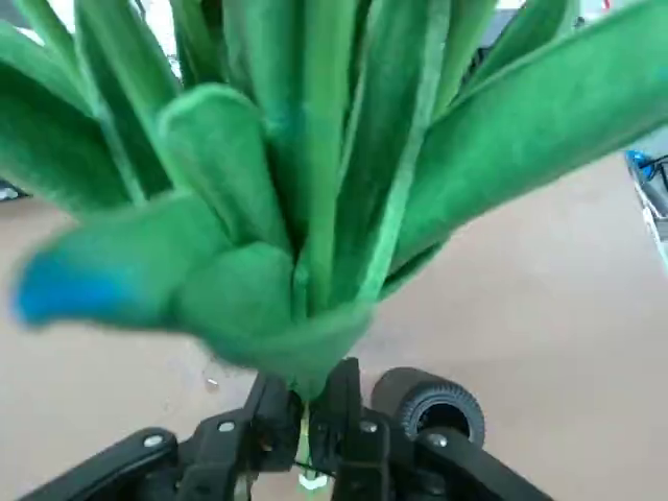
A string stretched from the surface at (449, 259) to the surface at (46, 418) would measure 627mm.
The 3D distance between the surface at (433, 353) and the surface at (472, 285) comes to 123mm.
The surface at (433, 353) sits 606mm from the camera.
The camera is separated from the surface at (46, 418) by 556mm.
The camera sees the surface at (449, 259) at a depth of 639mm.
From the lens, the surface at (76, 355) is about 576mm away.
